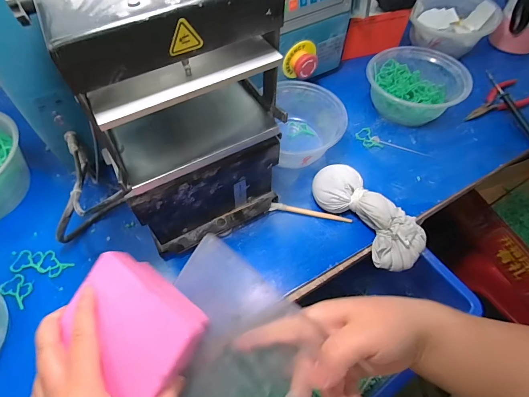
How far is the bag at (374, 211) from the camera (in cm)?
36.4
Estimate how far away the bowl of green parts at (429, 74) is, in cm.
46.8
